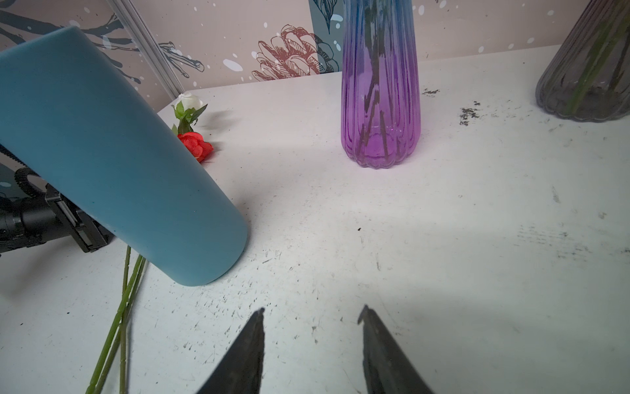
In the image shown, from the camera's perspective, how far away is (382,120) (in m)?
0.26

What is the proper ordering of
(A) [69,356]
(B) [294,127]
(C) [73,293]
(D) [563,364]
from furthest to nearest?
(B) [294,127] → (C) [73,293] → (A) [69,356] → (D) [563,364]

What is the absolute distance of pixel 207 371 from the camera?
0.19 metres

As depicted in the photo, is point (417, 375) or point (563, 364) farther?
point (563, 364)

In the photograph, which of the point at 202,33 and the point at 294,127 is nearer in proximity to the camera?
the point at 294,127

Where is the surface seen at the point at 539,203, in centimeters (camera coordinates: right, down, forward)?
(22.6, 0.9, 22.2)

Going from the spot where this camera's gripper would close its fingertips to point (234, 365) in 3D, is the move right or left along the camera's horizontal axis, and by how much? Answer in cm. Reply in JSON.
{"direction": "left", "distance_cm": 2.2}

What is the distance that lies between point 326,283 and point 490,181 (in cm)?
21.4

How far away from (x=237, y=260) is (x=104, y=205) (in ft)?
0.45

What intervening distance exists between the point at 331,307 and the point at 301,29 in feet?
1.97

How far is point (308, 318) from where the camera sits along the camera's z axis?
0.660ft

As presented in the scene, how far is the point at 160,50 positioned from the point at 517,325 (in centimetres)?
101.2

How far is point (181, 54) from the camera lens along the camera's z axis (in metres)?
0.71

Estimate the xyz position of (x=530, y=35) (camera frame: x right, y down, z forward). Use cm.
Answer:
(41.6, -28.5, 42.4)

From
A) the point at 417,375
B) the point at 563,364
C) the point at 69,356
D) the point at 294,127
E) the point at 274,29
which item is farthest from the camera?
the point at 274,29

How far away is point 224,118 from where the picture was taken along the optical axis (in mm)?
546

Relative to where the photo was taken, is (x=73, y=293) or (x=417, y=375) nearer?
(x=417, y=375)

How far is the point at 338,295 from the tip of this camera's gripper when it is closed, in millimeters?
123

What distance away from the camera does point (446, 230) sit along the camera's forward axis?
0.741 ft

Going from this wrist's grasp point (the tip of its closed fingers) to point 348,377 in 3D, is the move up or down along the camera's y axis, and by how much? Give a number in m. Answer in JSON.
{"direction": "down", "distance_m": 0.081}

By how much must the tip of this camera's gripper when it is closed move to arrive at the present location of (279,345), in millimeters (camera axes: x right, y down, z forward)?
(-29, 74, 98)

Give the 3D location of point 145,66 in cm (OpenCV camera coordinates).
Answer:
(-55.1, -38.8, 71.9)

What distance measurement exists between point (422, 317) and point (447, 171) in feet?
0.56

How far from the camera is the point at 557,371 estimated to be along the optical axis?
0.475ft

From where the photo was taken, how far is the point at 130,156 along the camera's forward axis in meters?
0.16

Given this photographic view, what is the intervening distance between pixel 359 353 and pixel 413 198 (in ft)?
0.54

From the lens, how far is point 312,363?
179mm
